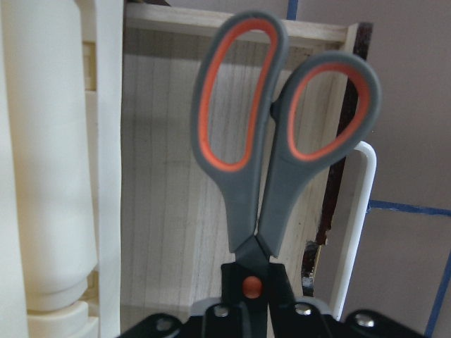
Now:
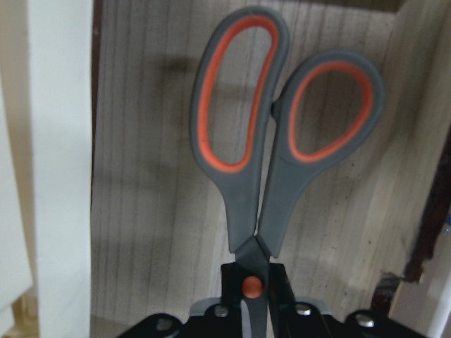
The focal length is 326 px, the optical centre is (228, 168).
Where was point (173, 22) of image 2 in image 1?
[156, 79]
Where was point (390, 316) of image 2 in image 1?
[314, 271]
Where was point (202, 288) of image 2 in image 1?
[188, 270]
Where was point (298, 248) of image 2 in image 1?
hidden
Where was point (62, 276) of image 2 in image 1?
[109, 258]
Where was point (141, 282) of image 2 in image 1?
[140, 270]
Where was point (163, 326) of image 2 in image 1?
on the gripper
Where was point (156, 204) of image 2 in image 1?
[149, 210]
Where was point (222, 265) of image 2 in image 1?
on the gripper
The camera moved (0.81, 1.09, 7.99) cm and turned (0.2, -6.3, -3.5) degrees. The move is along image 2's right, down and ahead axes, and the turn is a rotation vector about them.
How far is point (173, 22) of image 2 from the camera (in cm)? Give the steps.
In image 1: (156, 79)
Lens distortion: small
Corrected for the turn = (156, 79) rotated by (-0.2, 6.3, 3.5) degrees = (198, 79)
Shift in y = 79 - 22 = 57 px
Pixels from centre = 79 - 168 = -89 px
Depth = (focal length · move down - pixels from centre · move ahead) / shift = (326 · 1.09 - (-89) · 7.99) / 57 = (355.34 - (-711.11)) / 57 = 1066.45 / 57 = 18.7 cm
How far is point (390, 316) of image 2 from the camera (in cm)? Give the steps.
In image 1: (314, 271)
Lens distortion: small
Corrected for the turn = (314, 271) rotated by (-0.2, 6.3, 3.5) degrees = (347, 282)
Shift in x = 347 - 390 = -43 px
Pixels from centre = 347 - 228 = 119 px
Depth = (focal length · move right - pixels from centre · move ahead) / shift = (326 · 0.81 - 119 · 7.99) / (-43) = (264.06 - 950.81) / (-43) = -686.75 / (-43) = 16.0 cm
